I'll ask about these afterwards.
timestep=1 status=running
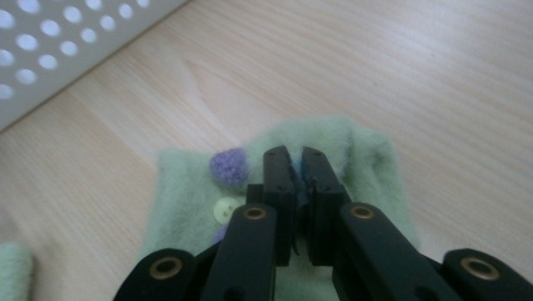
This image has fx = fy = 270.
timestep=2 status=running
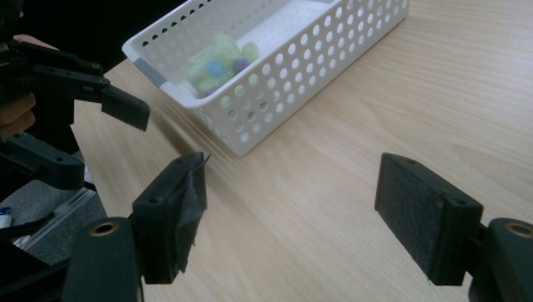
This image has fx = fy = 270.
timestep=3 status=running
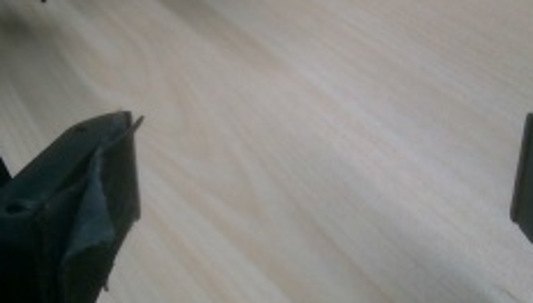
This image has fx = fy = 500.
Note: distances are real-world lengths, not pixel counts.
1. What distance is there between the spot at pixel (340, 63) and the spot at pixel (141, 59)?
8.9 cm
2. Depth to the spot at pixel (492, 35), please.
17.3 cm
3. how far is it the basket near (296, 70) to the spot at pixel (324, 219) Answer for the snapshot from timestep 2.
13.4 cm
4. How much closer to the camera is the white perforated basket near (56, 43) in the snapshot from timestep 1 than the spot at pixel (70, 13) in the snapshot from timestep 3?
8.5 cm
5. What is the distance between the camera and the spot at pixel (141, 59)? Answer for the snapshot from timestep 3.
21.9 cm
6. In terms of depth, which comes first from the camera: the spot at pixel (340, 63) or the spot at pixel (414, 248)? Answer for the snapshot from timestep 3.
the spot at pixel (414, 248)
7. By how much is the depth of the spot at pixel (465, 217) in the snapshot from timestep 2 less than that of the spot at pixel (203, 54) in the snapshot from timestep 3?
14.5 cm
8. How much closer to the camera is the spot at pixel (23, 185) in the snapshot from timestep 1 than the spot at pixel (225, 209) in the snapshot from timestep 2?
8.5 cm
